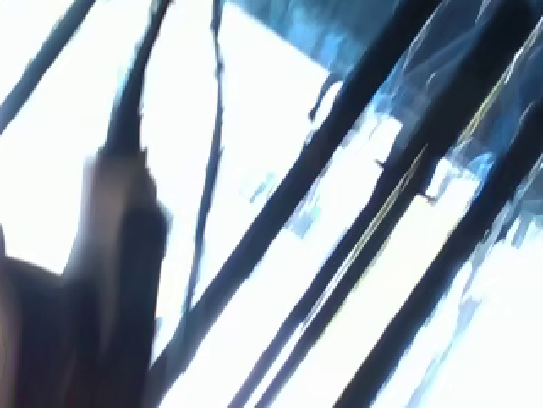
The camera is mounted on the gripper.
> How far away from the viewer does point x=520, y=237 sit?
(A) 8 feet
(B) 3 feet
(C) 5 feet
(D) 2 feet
A
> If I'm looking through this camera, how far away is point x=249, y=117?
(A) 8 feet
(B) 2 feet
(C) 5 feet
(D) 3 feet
A
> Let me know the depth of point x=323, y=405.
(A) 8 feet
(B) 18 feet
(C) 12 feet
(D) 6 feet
A
